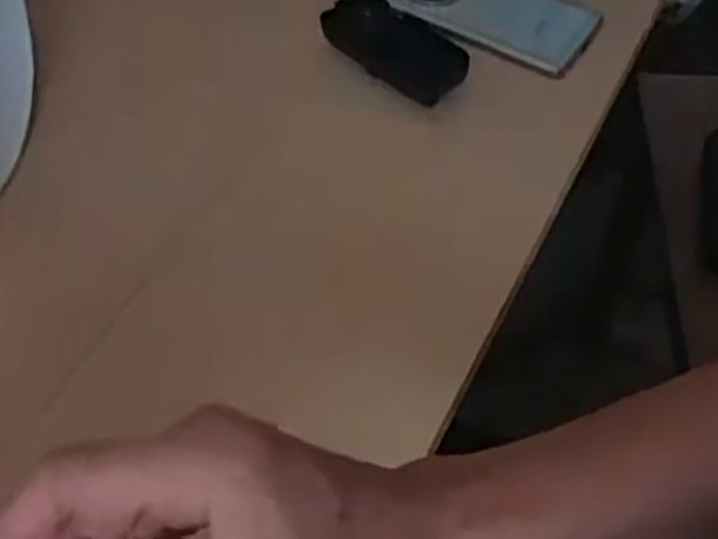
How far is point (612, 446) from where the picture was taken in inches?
13.64

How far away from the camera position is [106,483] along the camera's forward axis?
26.2 cm

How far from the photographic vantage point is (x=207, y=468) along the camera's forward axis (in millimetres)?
265

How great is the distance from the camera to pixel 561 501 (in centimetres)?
31.7

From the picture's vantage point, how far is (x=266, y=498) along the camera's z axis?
26.7 cm

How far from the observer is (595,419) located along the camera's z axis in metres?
0.359

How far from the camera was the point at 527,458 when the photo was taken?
33.6cm

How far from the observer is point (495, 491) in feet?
1.032

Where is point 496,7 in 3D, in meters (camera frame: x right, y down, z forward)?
(0.105, -0.196, 0.700)

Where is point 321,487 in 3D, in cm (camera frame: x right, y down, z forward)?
(-1.0, 6.4, 27.6)

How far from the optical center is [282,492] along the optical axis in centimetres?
26.9

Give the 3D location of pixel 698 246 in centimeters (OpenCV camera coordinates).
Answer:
(29.9, -2.0, 80.3)
